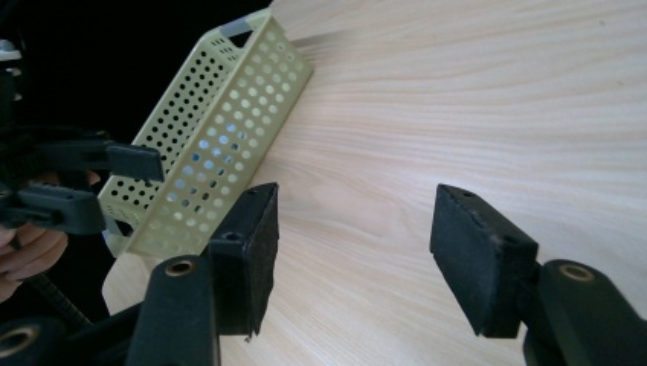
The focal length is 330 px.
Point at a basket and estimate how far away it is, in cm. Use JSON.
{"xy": [214, 122], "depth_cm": 33.1}
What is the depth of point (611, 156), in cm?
16.3
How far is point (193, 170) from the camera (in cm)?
32.7
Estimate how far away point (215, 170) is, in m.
0.343
